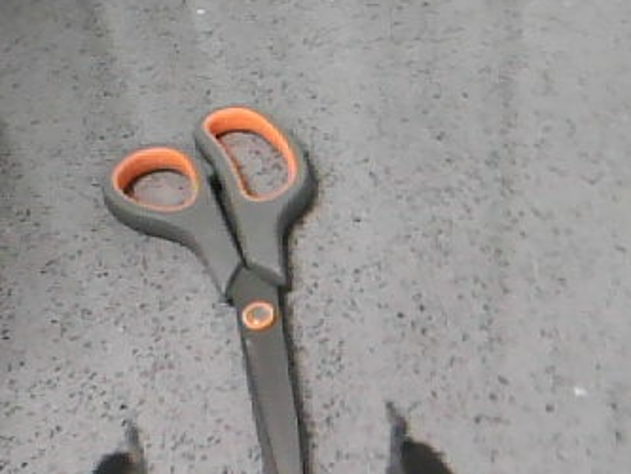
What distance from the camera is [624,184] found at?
34.0 centimetres

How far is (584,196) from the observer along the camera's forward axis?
1.110 ft

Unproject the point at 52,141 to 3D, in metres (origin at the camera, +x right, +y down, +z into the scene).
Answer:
(-0.114, -0.042, 0.399)

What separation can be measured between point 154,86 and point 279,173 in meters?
0.094

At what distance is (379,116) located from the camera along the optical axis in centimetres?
38.8

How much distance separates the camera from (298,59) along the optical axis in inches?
16.83

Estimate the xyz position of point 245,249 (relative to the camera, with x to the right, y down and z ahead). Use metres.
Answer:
(-0.025, 0.004, 0.323)

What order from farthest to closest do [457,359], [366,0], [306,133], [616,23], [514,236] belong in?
[366,0] > [616,23] > [306,133] > [514,236] > [457,359]

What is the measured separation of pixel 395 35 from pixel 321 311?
175 mm

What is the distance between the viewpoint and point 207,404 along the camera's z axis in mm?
285

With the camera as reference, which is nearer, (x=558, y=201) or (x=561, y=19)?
(x=558, y=201)

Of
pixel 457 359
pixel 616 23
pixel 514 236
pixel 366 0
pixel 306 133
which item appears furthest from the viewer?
pixel 366 0

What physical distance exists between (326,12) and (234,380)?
229mm

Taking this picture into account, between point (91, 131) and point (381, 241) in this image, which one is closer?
point (381, 241)

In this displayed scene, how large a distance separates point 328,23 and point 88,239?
171 mm

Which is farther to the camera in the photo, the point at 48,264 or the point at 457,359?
the point at 48,264

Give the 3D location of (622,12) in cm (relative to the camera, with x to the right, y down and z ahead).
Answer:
(13.6, -10.0, 42.6)

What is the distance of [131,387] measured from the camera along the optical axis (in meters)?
0.293

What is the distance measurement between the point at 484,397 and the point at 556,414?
0.021 m

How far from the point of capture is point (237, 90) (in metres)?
0.414

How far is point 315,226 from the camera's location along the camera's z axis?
34.1cm

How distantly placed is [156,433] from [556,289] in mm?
136

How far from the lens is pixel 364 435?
0.271m
